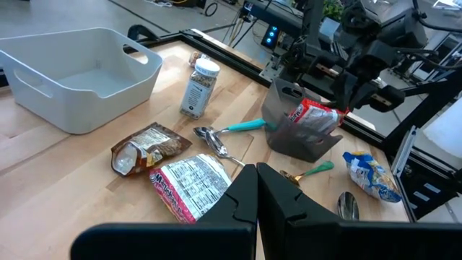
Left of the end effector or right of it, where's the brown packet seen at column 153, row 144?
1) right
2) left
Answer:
2)
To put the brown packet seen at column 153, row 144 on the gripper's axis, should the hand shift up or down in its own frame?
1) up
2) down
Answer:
2)
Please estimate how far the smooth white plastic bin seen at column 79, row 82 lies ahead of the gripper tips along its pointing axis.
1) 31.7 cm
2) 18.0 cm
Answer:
1)
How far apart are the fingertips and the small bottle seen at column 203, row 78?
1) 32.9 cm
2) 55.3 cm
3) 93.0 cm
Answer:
1)
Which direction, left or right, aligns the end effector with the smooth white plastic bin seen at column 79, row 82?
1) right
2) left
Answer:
2)
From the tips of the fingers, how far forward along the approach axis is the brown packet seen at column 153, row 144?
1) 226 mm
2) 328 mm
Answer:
1)
